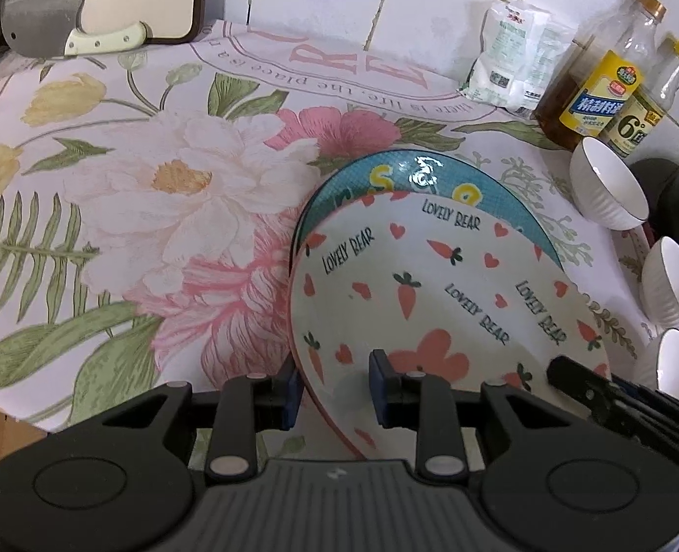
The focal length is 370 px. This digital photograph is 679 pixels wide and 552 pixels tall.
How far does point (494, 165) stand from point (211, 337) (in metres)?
0.31

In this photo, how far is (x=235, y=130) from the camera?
0.942 ft

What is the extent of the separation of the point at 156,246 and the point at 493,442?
228mm

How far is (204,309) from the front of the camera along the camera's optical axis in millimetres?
217

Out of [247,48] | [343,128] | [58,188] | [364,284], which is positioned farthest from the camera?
[247,48]

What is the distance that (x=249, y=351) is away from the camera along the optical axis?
0.698 ft

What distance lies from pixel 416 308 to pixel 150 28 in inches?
16.22

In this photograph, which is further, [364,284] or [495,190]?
[495,190]

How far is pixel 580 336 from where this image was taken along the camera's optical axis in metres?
0.19

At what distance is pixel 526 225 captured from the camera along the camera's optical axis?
261mm

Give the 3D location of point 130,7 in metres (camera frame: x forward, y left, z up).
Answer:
(0.280, 0.236, 0.305)

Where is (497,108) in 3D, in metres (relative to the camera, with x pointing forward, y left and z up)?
(0.410, -0.207, 0.217)

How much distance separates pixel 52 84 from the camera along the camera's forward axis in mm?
266

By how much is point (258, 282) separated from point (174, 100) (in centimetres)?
20.4

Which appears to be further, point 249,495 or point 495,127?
point 495,127

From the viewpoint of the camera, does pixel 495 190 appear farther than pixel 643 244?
No

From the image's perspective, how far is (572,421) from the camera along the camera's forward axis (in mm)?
68

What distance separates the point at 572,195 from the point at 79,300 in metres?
0.50

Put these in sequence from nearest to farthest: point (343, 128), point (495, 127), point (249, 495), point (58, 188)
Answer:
point (249, 495)
point (58, 188)
point (343, 128)
point (495, 127)

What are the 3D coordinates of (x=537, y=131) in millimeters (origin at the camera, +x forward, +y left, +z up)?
(416, -268, 194)

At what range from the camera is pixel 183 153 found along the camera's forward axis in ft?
0.87

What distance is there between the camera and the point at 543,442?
2.44 inches

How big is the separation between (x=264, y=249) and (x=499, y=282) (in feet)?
0.51
